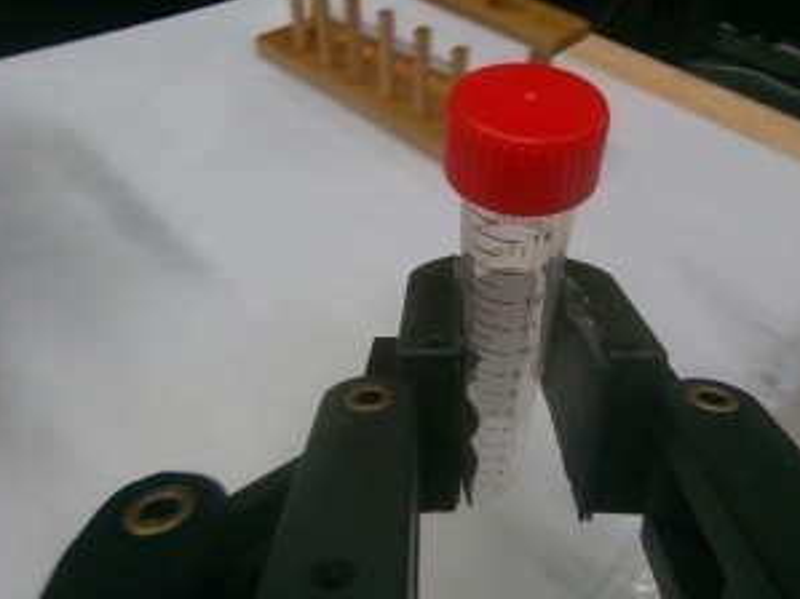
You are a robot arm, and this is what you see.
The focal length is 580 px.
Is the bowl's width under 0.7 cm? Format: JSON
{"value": null}

